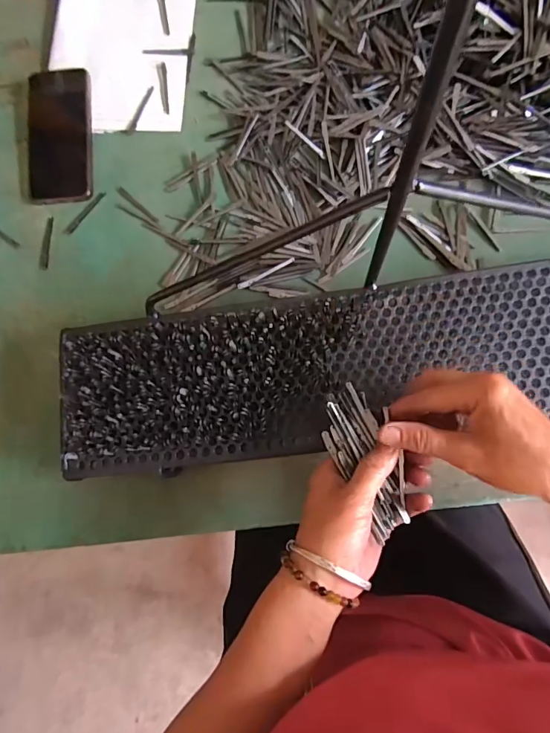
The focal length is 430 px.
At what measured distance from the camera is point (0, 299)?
49.7 centimetres

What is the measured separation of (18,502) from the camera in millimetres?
468

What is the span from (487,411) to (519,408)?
19mm

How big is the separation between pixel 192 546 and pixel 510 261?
34.34 inches

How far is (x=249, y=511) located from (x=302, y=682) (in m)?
0.16

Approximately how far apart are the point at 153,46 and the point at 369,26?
0.26 m

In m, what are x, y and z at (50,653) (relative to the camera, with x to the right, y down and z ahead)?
(-0.552, 0.708, 1.053)

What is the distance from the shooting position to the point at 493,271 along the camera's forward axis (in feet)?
1.25

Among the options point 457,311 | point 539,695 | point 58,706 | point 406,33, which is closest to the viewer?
point 539,695

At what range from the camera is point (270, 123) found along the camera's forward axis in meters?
0.49

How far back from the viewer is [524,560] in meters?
0.44

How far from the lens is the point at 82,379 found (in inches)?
15.61

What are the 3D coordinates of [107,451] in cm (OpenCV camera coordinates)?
(-15.2, 7.7, 38.7)

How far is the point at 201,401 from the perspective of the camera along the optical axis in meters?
0.39

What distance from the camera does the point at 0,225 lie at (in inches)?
20.29

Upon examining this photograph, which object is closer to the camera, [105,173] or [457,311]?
[457,311]

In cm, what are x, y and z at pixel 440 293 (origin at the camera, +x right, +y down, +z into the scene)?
(14.9, -6.6, 38.5)

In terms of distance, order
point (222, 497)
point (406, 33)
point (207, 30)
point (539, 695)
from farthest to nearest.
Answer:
point (207, 30)
point (406, 33)
point (222, 497)
point (539, 695)

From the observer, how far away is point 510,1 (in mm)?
444

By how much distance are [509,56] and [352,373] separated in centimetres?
38.0

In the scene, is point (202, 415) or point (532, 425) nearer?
point (532, 425)

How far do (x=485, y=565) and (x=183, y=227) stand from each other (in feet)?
1.58
